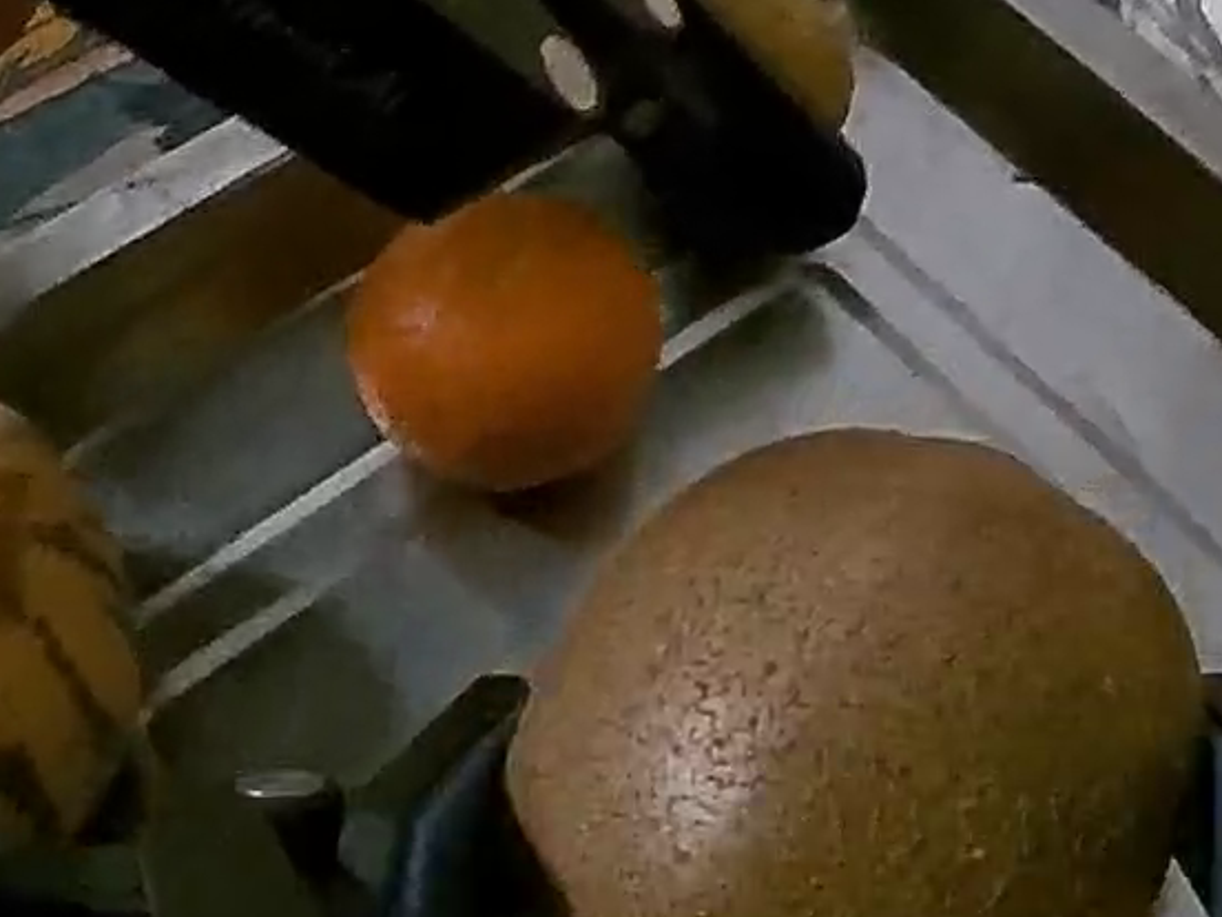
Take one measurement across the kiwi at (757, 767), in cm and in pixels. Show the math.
Physical span ≈ 5.1 cm
Edges: (528, 708), (1163, 872)
Span in pixels = √((1163 − 528)² + (872 − 708)²) = 656 px
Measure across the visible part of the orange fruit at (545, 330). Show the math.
Physical span ≈ 3.4 cm
Edges: (361, 400), (655, 290)
Span in pixels = √((655 − 361)² + (400 − 290)²) = 314 px
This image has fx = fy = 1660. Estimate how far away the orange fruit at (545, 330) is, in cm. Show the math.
Depth = focal length × physical span / span in pixels = 1660 × 3.4 / 314 = 18.0 cm
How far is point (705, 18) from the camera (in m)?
0.17
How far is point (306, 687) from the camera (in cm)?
16.8
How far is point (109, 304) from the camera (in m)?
0.18
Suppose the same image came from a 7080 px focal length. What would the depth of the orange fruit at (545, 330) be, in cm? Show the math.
Depth = focal length × physical span / span in pixels = 7080 × 3.4 / 314 = 76.7 cm
